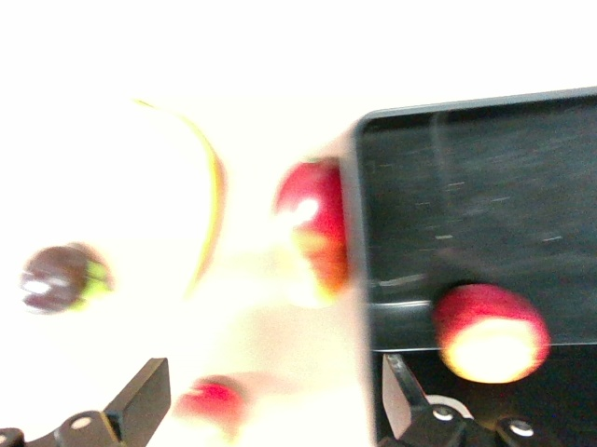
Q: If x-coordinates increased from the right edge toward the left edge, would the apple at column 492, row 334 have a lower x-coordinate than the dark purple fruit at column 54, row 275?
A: yes
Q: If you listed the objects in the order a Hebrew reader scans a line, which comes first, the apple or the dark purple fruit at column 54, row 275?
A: the apple
